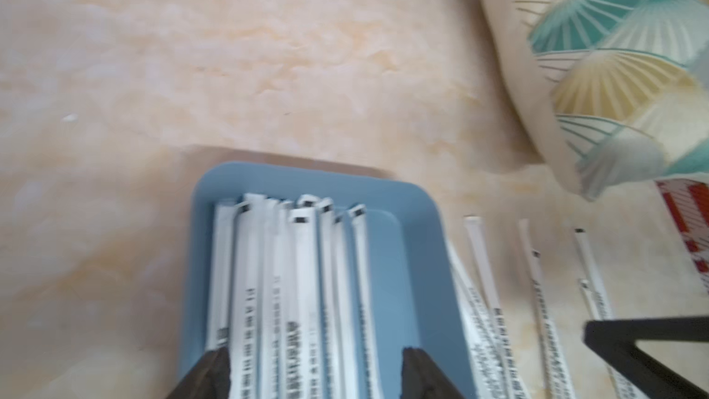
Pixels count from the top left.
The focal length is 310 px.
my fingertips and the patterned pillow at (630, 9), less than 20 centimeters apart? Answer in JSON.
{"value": false}

